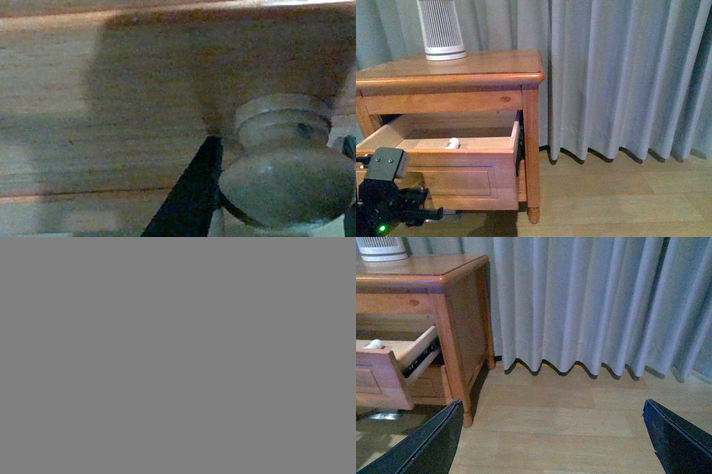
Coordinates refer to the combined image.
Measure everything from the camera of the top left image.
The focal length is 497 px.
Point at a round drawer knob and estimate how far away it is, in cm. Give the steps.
Position in the image: (289, 176)
Opposite edges: (288, 231), (295, 94)
Span in the image = √((295 - 288)² + (231 - 94)²) = 137 px
Real span ≈ 2.3 cm
Distance from the camera = focal length × real span / span in the image = 497 × 2.3 / 137 = 8.3 cm
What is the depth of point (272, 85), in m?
0.084
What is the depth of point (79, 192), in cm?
12.2
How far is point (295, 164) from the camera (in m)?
0.078
